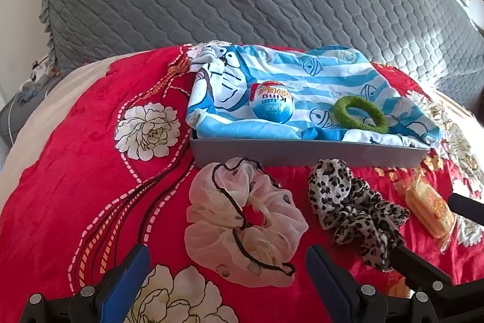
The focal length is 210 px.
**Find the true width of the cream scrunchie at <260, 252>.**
approx. 0.078 meters

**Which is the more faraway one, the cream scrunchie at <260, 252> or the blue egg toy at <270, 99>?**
the blue egg toy

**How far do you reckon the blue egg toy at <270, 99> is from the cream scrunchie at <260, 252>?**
approx. 0.157 meters

